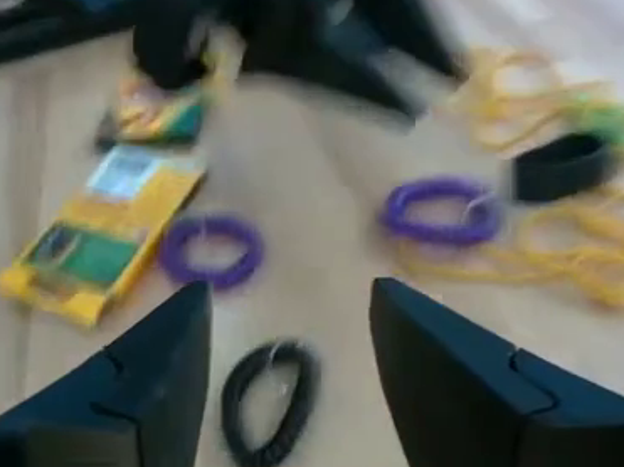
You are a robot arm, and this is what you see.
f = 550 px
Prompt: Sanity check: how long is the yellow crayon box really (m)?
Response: 0.116 m.

